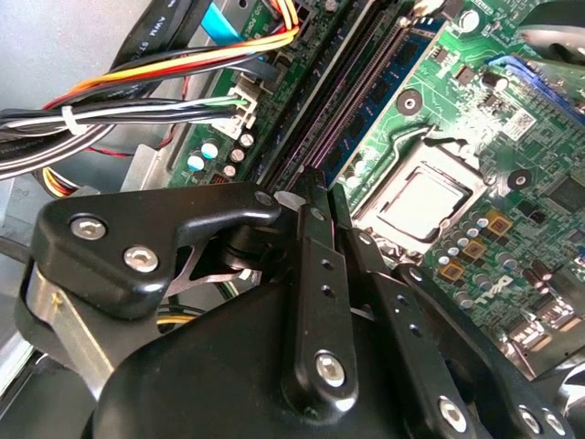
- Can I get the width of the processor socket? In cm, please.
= 5.5
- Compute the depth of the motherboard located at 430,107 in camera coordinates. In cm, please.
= 16.7
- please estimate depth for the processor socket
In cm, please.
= 18.3
